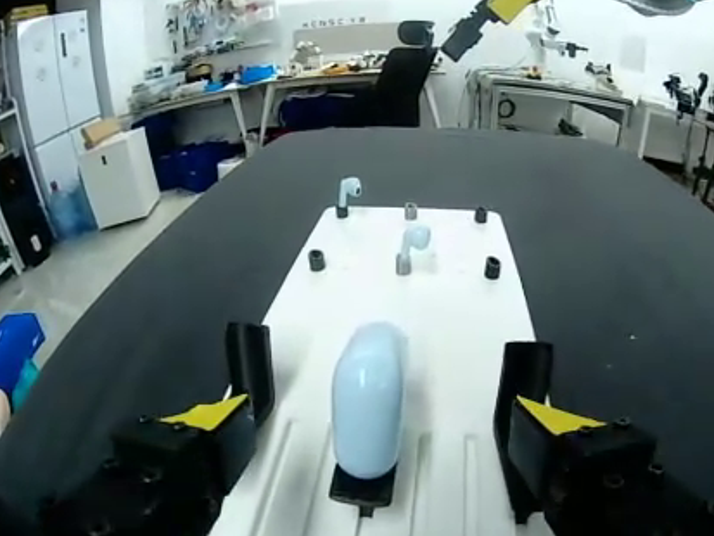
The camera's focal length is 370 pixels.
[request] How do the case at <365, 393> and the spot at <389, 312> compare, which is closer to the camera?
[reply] The case at <365, 393>.
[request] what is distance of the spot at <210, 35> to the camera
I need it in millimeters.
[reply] About 2653 mm.
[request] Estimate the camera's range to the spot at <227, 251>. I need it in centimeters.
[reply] About 31 cm.
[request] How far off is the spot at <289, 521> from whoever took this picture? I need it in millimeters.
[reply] About 116 mm.
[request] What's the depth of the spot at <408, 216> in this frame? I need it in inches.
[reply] About 12 in.
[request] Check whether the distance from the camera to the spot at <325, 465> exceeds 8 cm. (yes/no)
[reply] Yes.
